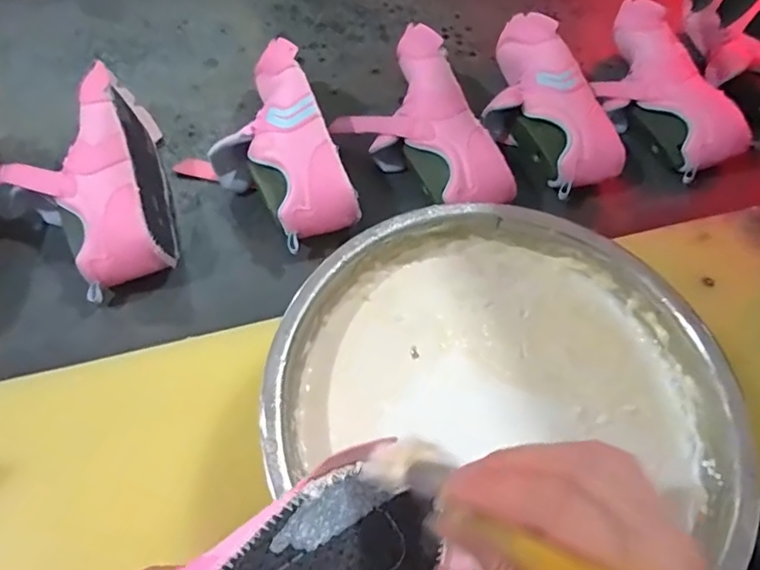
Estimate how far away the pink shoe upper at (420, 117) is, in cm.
65.5
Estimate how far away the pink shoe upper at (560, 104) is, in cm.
70.2
